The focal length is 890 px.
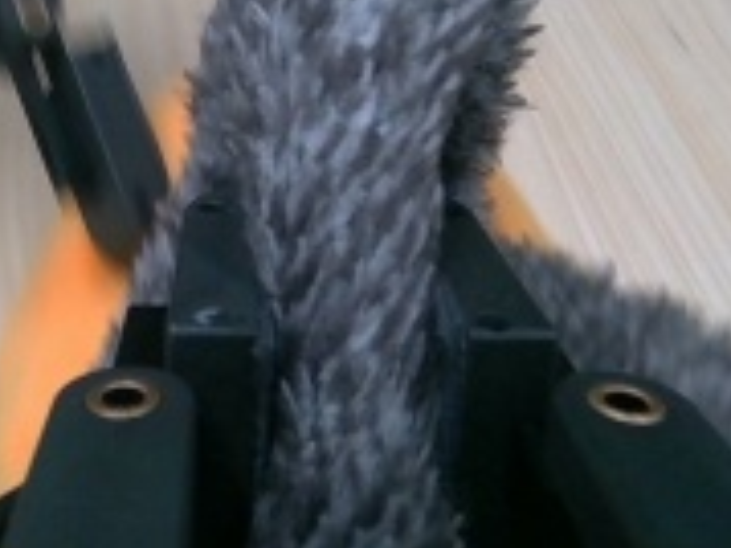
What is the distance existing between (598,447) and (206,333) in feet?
0.10

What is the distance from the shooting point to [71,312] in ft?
0.42

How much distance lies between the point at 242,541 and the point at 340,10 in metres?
0.05

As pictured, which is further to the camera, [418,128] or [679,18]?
[679,18]

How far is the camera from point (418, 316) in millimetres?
78

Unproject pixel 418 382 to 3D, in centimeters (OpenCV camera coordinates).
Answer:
(0.4, 0.9, 7.7)

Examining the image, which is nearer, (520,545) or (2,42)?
(520,545)

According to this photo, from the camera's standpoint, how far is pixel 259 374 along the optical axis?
0.236ft

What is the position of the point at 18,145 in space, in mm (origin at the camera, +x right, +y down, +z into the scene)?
(-117, -43, 284)

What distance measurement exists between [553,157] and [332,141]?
25.6 centimetres

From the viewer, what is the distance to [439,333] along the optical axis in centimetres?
7.8

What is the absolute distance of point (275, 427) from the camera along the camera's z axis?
0.08 m

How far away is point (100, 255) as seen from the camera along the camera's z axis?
13.5 centimetres

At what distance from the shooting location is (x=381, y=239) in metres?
0.08

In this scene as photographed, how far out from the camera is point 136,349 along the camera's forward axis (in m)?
0.08

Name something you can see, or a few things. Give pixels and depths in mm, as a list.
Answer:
- grey furry cover (369,149): 78 mm

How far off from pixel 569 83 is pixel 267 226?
0.942ft
